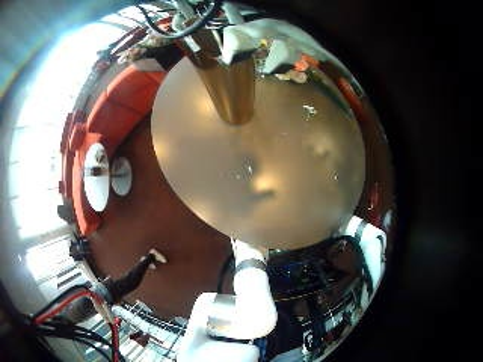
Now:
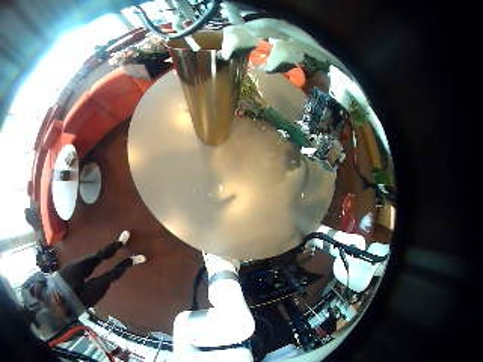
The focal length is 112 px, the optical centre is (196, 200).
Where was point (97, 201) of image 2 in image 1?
[129, 192]
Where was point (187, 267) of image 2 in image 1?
[215, 257]
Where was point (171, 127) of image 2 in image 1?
[193, 113]
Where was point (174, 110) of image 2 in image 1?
[193, 95]
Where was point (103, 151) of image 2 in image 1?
[131, 146]
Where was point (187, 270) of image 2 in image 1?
[215, 260]
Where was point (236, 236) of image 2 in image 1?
[266, 223]
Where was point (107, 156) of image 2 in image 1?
[135, 149]
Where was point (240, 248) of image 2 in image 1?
[271, 236]
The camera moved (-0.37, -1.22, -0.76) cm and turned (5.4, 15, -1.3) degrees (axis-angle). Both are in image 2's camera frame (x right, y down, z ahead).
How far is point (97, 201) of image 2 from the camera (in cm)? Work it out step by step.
In image 1: (129, 192)
Lens distortion: too large to triangulate
Estimated depth ≈ 128.7 cm
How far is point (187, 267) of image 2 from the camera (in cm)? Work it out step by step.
In image 1: (215, 257)
Lens distortion: too large to triangulate
Estimated depth ≈ 124.0 cm
